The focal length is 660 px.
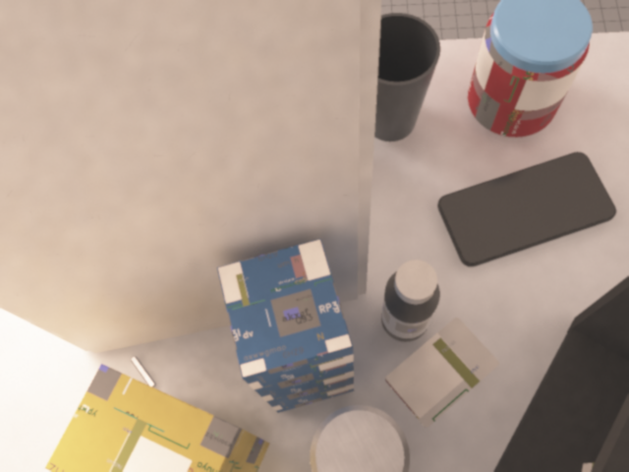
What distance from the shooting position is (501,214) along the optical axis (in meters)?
0.609

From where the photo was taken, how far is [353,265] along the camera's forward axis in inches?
19.79

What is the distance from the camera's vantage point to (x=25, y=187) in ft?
0.995

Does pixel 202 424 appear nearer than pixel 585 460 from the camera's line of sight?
Yes

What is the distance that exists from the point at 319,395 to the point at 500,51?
0.321 meters

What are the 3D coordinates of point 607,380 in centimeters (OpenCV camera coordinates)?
(24.1, 11.8, 54.4)

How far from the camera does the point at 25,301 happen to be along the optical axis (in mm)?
439

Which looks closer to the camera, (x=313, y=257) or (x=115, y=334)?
(x=313, y=257)

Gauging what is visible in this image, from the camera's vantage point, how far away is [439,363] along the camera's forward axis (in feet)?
1.875

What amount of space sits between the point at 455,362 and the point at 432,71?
9.75 inches

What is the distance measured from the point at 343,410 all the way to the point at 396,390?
0.427 feet

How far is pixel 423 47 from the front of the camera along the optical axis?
0.582 meters

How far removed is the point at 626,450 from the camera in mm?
294

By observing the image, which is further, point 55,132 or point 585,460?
point 585,460

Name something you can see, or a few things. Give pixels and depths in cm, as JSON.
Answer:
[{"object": "card", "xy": [441, 372], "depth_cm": 56.9}, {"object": "jar", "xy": [528, 64], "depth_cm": 53.9}, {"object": "phone", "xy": [525, 208], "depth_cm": 60.9}, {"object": "cup", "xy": [403, 63], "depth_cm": 61.6}]

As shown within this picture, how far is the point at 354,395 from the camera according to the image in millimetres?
567

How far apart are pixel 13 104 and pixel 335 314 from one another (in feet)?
0.713

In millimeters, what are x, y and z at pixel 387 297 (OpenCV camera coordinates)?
(56, 47, 508)
